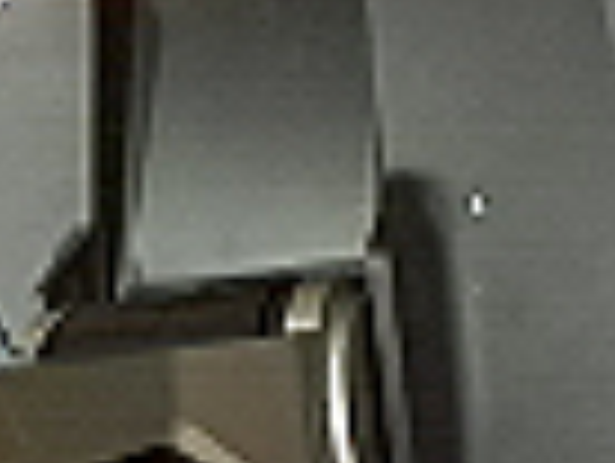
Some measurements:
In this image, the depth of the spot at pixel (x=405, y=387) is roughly 40.6 cm.
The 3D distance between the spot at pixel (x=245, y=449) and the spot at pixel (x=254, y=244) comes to 19.7 cm.
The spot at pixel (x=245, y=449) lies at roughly 30.8 cm from the camera.
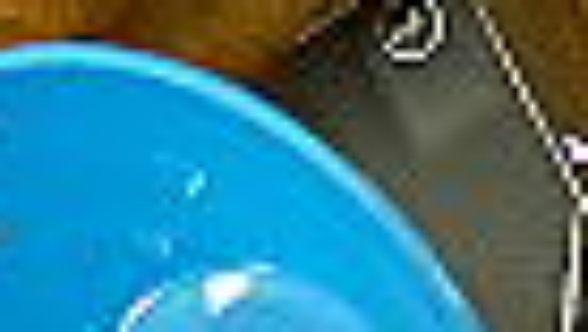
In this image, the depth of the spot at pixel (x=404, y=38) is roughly 62.2 cm.
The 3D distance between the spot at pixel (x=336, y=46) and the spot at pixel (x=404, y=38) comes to 6.4 cm.
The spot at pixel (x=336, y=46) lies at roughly 65.8 cm from the camera.
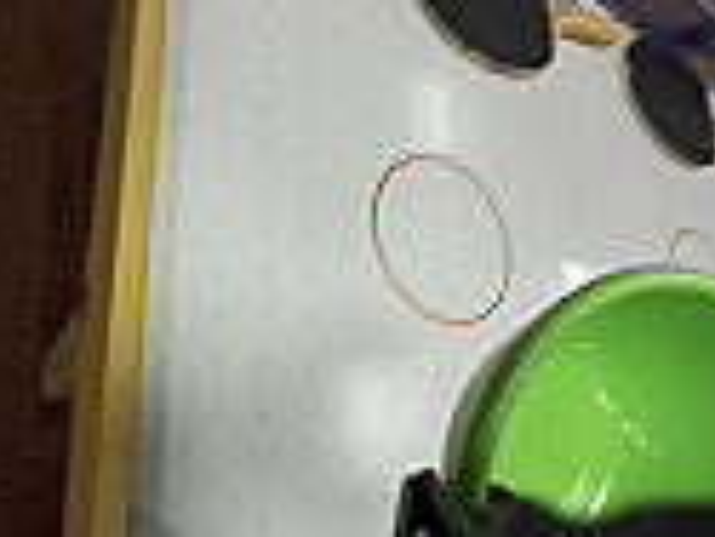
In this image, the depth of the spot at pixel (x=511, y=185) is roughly 42.5 cm.
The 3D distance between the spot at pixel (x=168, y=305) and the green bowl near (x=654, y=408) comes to 21.8 cm.
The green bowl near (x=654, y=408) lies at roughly 19.8 cm from the camera.
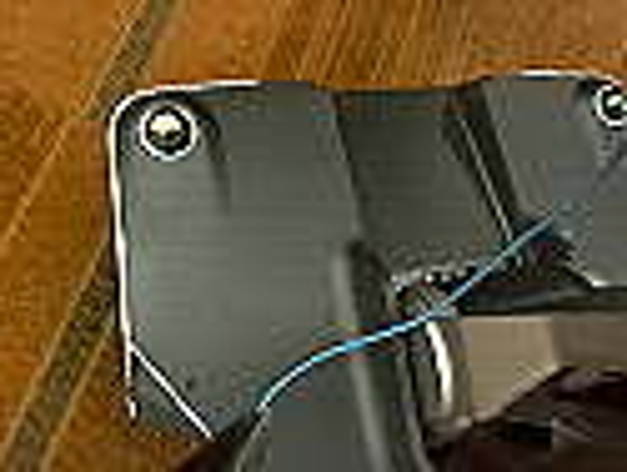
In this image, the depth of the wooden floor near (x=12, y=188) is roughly 67.2 cm.
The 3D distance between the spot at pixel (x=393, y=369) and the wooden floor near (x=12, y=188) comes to 60.3 cm.
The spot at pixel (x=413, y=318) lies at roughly 36.8 cm from the camera.
